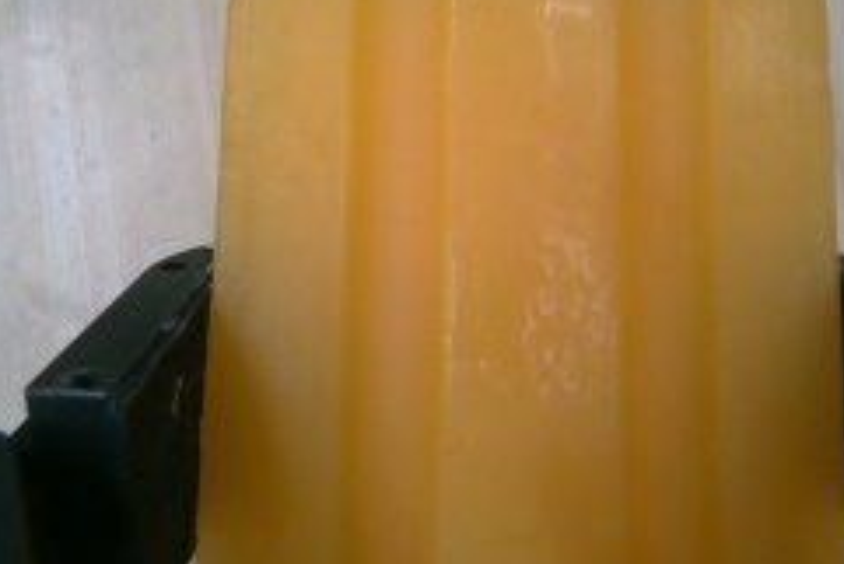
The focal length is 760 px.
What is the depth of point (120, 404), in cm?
6.5
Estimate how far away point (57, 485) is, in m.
0.066
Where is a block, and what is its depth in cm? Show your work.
Pixel: (537, 267)
Endpoints: (215, 276), (838, 276)
Size in the image = 838 - 215 = 623 px
True size ~ 6.8 cm
Depth = focal length * true size / size in the image = 760 * 6.8 / 623 = 8.3 cm
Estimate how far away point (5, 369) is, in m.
0.205
